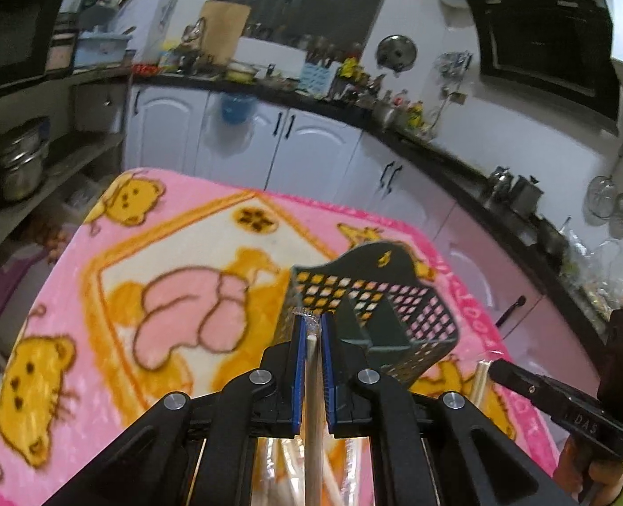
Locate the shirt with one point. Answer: Not visible
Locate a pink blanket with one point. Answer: 87,332
